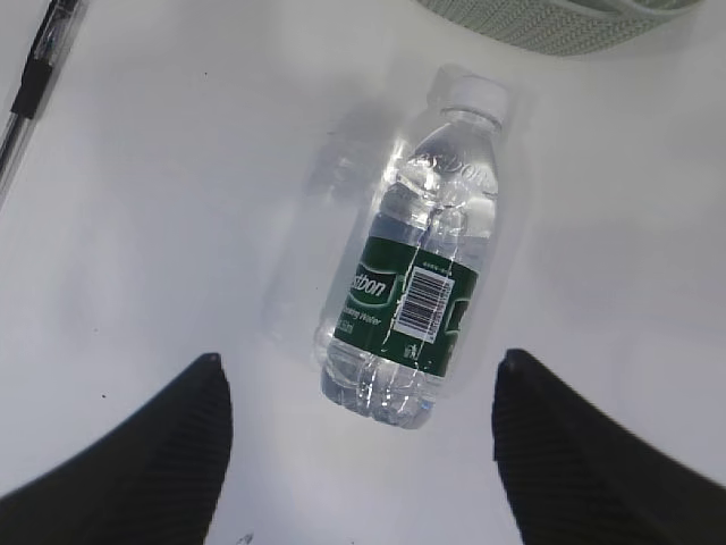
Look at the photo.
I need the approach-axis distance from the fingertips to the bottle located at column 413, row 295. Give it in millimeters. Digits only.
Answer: 125
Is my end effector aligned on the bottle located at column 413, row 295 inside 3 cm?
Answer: Nope
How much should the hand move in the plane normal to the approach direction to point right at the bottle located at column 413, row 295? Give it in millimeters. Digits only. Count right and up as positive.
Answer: 27, -52
